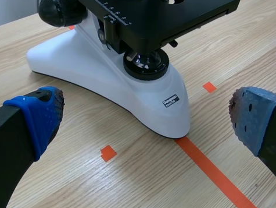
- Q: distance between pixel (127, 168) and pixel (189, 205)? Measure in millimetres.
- approximately 91 millimetres
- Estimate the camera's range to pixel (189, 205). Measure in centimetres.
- approximately 29.0 centimetres
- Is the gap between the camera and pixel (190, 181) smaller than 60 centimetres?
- yes
